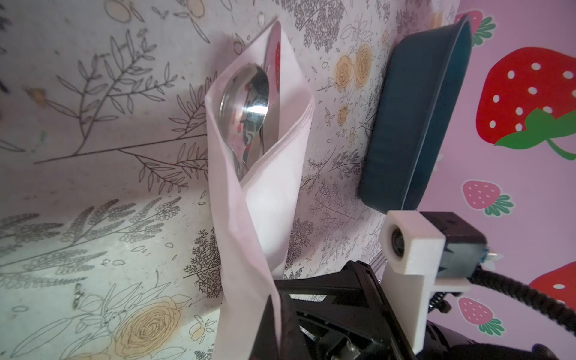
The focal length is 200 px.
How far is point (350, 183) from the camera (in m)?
0.286
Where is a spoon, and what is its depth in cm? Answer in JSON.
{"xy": [247, 91], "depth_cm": 12.3}
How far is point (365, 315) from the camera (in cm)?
14.4
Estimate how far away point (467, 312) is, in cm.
53.8
